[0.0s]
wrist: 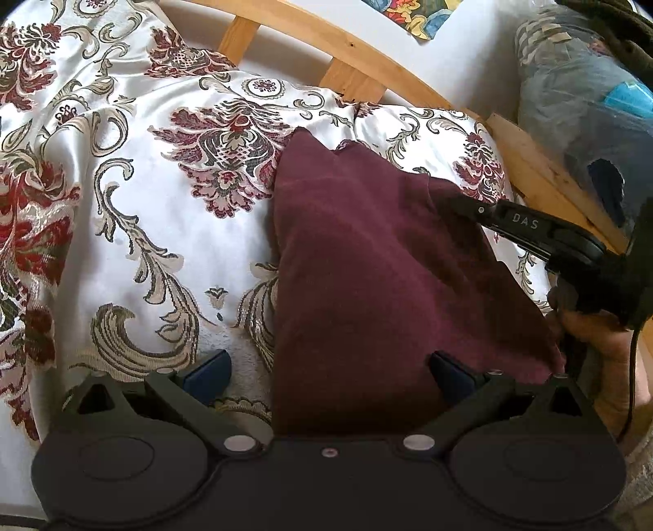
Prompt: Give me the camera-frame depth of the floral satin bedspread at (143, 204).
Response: 18.2 centimetres

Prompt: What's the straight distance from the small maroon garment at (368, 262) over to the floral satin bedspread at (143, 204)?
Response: 15.9 centimetres

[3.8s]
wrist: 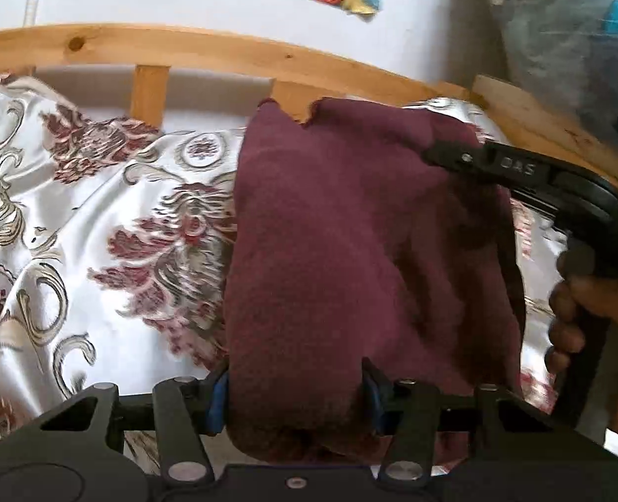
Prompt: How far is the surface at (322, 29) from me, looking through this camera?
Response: 52.1 centimetres

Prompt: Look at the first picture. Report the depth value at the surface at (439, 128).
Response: 43.9 centimetres

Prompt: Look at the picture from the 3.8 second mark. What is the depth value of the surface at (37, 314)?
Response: 19.4 centimetres

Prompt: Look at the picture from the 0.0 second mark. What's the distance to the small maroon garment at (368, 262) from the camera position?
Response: 17.0 centimetres

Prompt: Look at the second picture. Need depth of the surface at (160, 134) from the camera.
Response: 42.5 centimetres

